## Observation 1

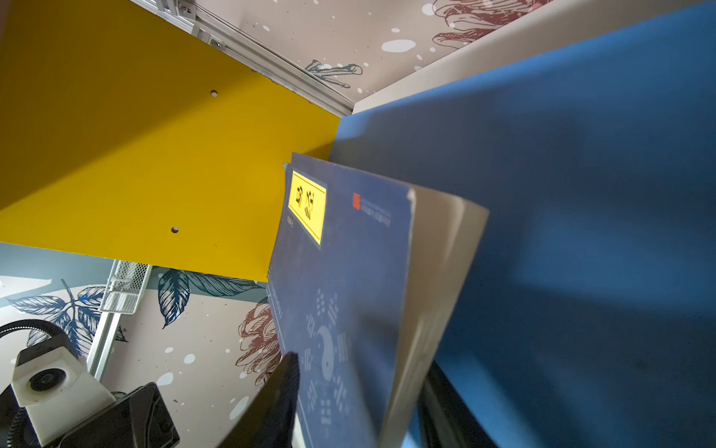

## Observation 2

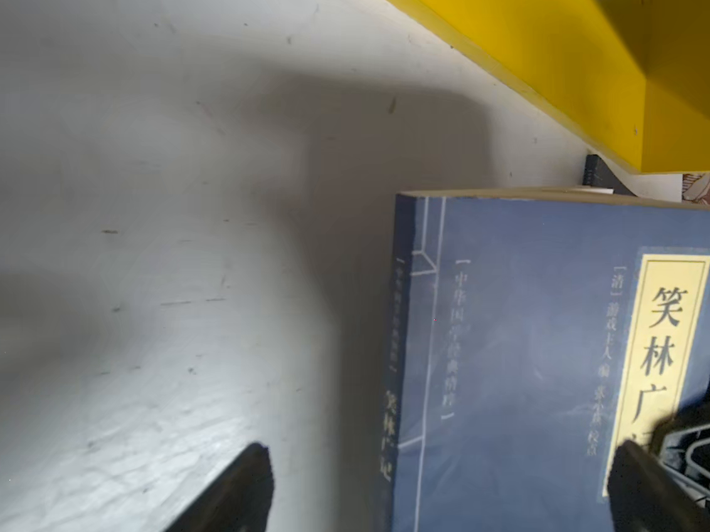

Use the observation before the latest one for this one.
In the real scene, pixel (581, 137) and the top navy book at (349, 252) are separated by 0.097 meters, point to point.
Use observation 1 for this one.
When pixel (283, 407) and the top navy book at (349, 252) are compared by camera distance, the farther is the top navy book at (349, 252).
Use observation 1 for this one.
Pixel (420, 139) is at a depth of 0.167 meters.
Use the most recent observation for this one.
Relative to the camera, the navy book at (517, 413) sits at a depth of 0.130 meters.
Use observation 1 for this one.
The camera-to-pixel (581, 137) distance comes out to 0.090 meters.
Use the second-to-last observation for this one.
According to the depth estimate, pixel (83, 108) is 0.201 meters from the camera.
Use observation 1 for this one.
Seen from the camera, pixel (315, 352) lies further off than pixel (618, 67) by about 0.042 meters.
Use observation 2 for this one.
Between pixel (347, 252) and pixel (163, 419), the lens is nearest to pixel (163, 419).
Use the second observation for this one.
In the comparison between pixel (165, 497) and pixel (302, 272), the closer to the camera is pixel (165, 497).
